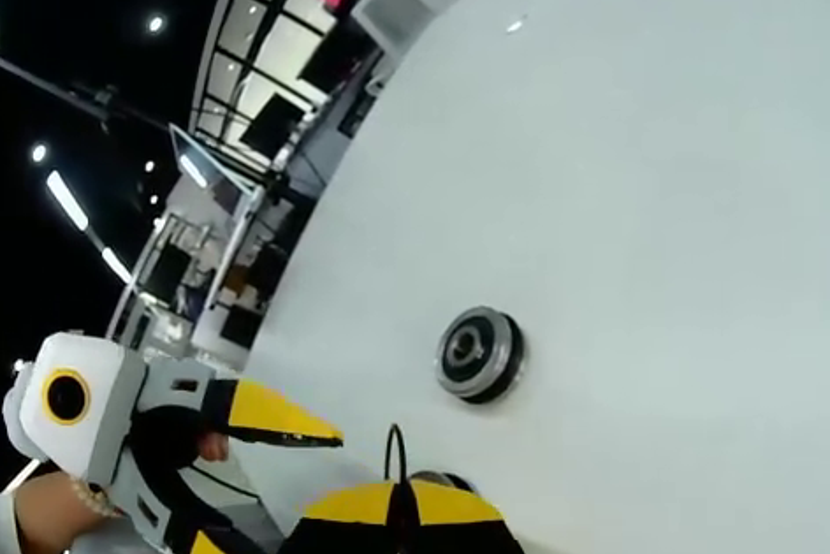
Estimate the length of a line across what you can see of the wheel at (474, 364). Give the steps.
Physical size ≈ 4.1 cm
Endpoints: (458, 398), (501, 311)
Size in the image = sqrt((501 - 458)^2 + (398 - 311)^2) = 97 px
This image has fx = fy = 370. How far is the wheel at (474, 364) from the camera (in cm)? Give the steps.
Distance = focal length * physical size / size in the image = 370 * 4.1 / 97 = 15.6 cm
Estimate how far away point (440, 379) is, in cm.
16.7
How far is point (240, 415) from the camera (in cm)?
12.8
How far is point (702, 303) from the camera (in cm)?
9.8
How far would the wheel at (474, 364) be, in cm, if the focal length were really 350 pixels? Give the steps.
Distance = focal length * physical size / size in the image = 350 * 4.1 / 97 = 14.8 cm
